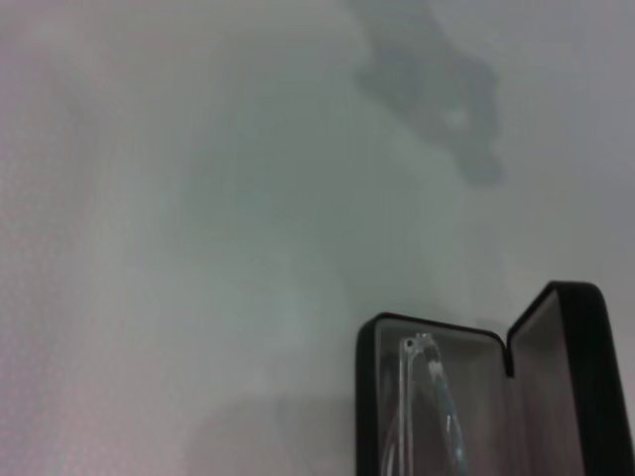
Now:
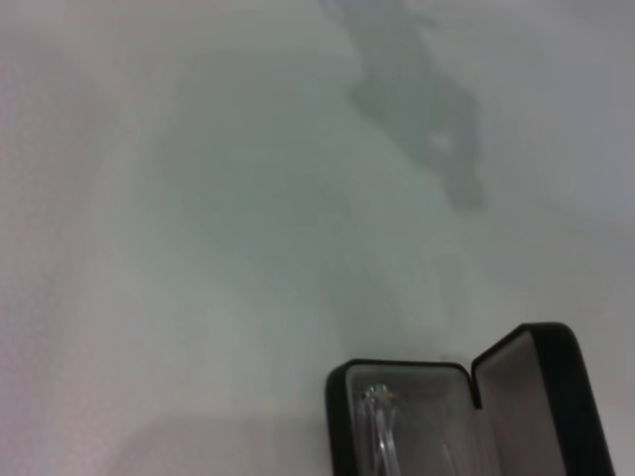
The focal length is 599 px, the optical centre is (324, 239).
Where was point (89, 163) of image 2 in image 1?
[88, 156]
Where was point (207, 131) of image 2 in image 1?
[203, 114]
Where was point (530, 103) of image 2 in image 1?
[543, 53]
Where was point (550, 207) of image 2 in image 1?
[568, 161]
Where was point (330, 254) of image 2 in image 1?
[335, 227]
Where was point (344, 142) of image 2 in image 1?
[345, 112]
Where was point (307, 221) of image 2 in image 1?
[309, 196]
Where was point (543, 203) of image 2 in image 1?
[560, 157]
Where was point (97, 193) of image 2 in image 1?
[97, 185]
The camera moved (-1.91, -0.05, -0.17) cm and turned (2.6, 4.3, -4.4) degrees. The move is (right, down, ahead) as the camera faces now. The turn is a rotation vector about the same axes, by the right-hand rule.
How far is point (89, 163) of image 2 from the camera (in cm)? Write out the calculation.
Match in image 1: (88, 156)
Lens distortion: small
Corrected for the turn = (88, 156) rotated by (-2.6, -4.3, 4.4) degrees = (42, 161)
Disparity in x = 42 - 89 = -47 px
Pixels from centre = 42 - 324 = -282 px
Depth = (focal length × move right - pixels from centre × move ahead) / disparity = (599 × (-1.91) - (-282) × (-0.17)) / (-47) = (-1144.09 - 47.94) / (-47) = -1192.03 / (-47) = 25.4 cm
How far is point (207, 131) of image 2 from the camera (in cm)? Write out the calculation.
Match in image 1: (203, 114)
Lens distortion: small
Corrected for the turn = (203, 114) rotated by (-2.6, -4.3, 4.4) degrees = (166, 129)
Disparity in x = 166 - 207 = -41 px
Pixels from centre = 166 - 324 = -158 px
Depth = (focal length × move right - pixels from centre × move ahead) / disparity = (599 × (-1.91) - (-158) × (-0.17)) / (-41) = (-1144.09 - 26.86) / (-41) = -1170.95 / (-41) = 28.6 cm
